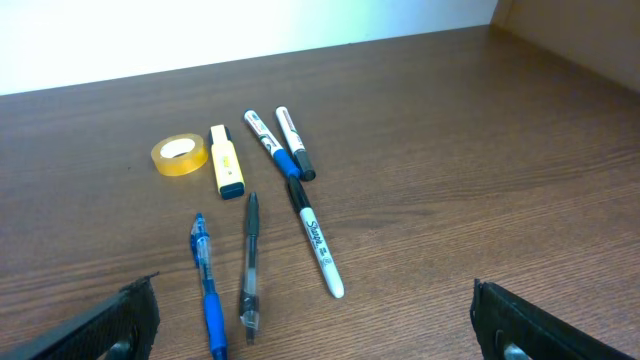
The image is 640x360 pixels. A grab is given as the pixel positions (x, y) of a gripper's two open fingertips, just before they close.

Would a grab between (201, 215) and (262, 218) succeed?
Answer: No

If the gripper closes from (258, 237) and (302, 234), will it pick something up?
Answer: No

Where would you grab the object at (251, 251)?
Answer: [[221, 268], [282, 265]]

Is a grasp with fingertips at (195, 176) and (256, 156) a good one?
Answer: Yes

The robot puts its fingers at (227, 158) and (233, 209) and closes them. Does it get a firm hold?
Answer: No

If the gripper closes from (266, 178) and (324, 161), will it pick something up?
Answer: Yes

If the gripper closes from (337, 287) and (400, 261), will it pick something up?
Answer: No

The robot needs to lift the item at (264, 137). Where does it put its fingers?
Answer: [[274, 186], [323, 171]]

